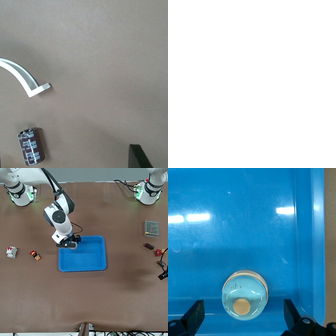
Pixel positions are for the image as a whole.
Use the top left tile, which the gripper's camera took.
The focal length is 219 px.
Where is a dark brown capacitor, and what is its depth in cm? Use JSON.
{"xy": [31, 146], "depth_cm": 30.5}
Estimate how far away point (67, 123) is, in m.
0.319
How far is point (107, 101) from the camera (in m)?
0.305
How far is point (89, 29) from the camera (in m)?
0.303
